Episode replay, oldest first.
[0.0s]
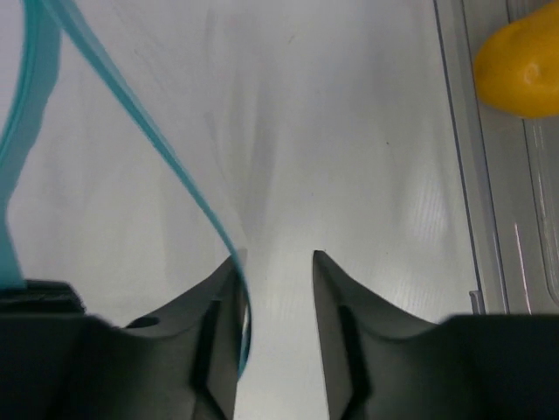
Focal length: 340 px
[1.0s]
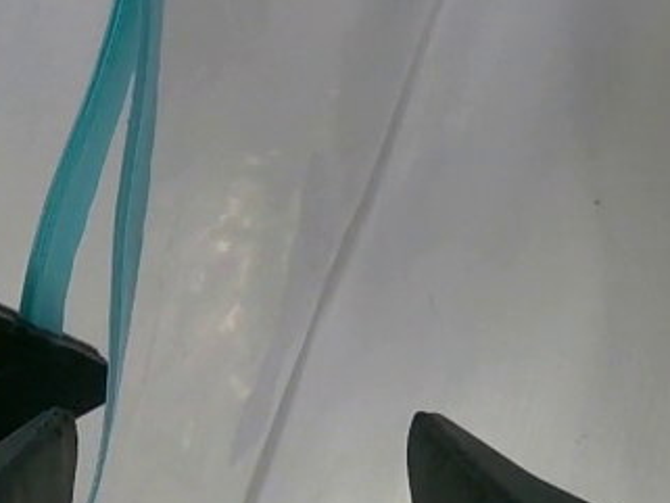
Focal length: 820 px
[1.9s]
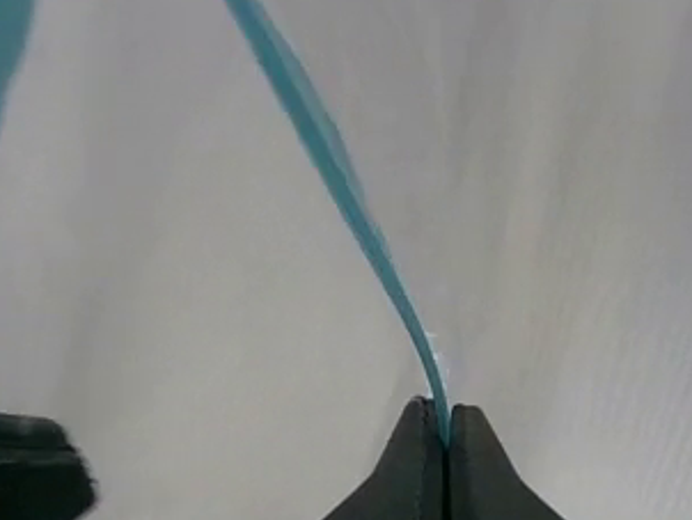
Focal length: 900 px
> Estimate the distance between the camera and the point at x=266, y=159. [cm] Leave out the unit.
43.6
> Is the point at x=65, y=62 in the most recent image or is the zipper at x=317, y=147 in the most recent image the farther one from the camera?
point at x=65, y=62 in the most recent image
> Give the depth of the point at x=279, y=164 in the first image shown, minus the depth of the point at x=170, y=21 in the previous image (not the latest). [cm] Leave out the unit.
-9.6
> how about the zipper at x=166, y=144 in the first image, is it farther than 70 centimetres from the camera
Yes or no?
No.
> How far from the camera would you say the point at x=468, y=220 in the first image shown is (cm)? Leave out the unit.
26.7
